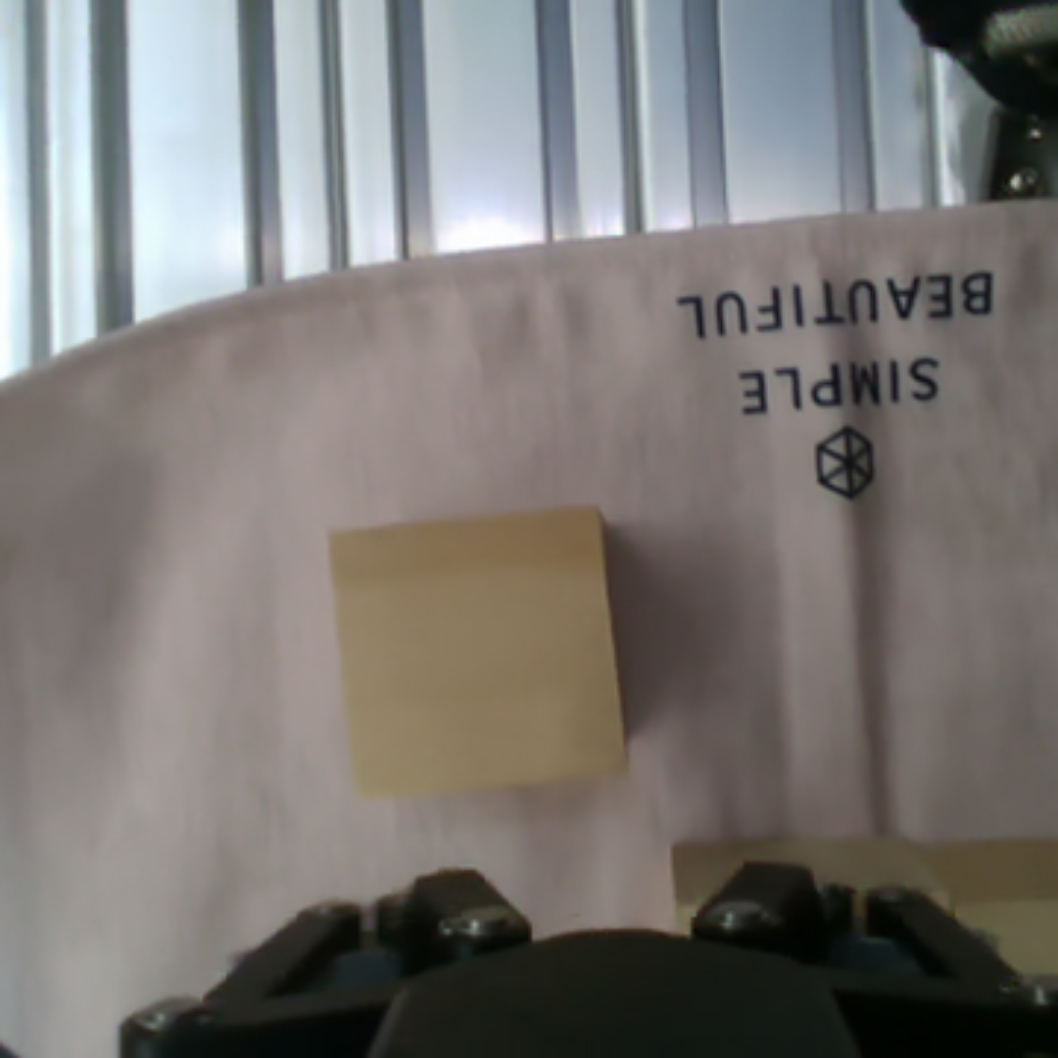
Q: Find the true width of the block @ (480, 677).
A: ~5.9 cm
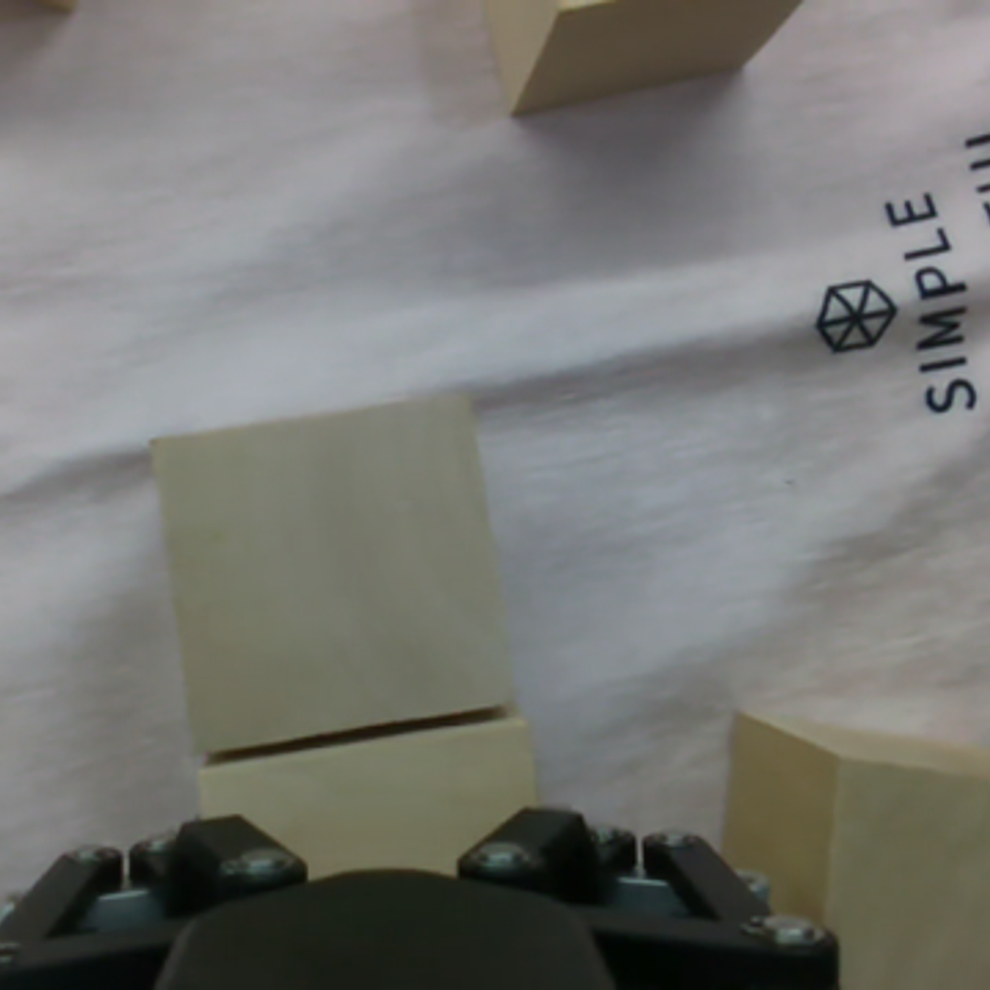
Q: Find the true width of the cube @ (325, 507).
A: ~5.8 cm
